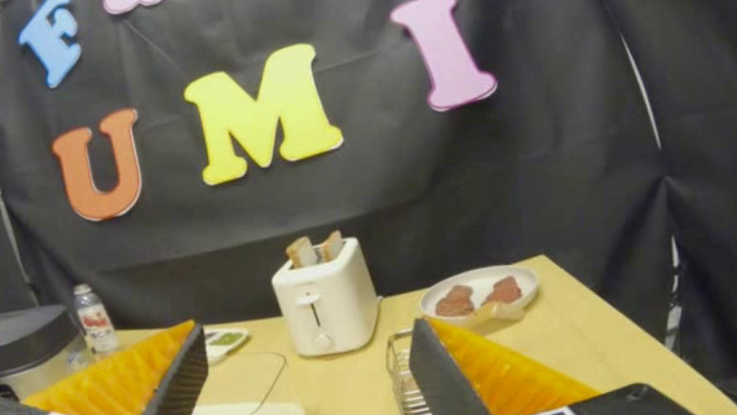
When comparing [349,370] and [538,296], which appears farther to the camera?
[538,296]

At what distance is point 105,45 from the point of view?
958 mm

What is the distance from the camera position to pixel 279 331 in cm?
79.2

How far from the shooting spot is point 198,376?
132 mm

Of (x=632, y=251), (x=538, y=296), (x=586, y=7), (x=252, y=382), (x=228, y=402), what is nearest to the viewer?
(x=228, y=402)

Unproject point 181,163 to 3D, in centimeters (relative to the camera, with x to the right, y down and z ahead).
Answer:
(-47.5, -12.2, 98.5)

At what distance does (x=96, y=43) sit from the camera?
95.7 centimetres

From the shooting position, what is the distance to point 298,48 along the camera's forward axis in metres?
0.950

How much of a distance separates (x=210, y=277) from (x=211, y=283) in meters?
0.020

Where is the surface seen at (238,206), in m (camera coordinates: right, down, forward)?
(-0.317, 0.000, 0.990)

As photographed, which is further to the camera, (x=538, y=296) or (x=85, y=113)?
(x=85, y=113)

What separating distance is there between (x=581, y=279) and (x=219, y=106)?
3.459 feet

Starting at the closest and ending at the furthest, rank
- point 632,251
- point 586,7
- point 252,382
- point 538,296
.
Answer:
point 252,382 → point 538,296 → point 586,7 → point 632,251

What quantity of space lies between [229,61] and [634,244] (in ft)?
3.900

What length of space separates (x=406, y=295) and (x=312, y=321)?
0.266 meters

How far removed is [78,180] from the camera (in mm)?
983

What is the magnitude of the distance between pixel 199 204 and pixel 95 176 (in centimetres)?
34.6

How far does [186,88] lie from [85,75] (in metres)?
0.368

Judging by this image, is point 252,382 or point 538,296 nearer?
point 252,382

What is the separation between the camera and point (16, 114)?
95.7cm

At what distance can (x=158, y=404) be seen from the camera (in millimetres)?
93

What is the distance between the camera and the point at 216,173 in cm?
98.5

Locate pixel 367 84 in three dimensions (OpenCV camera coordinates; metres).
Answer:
(0.005, -0.325, 0.945)
